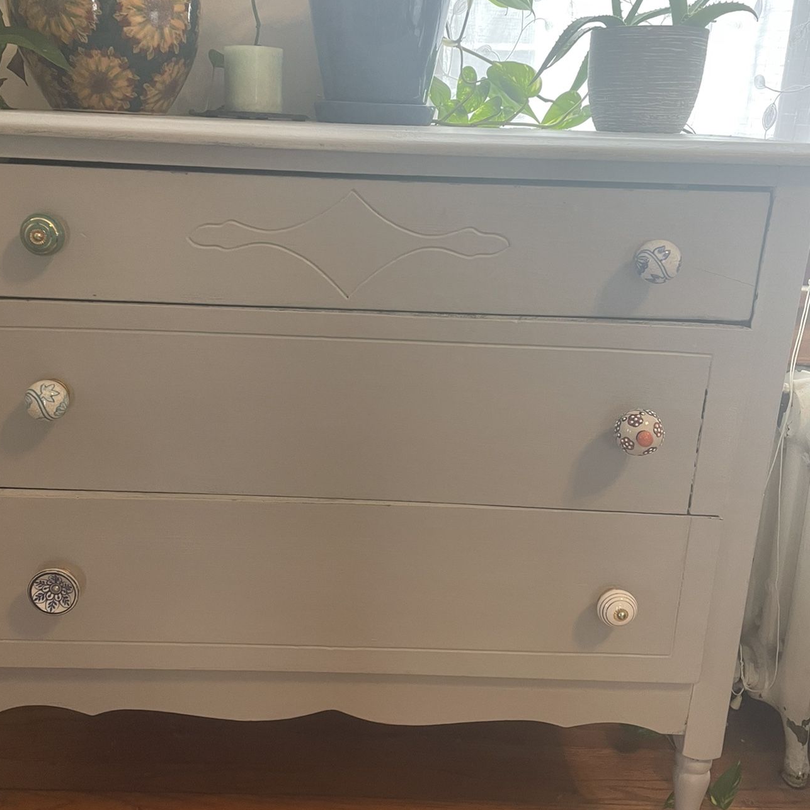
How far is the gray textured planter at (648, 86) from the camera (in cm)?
88.5
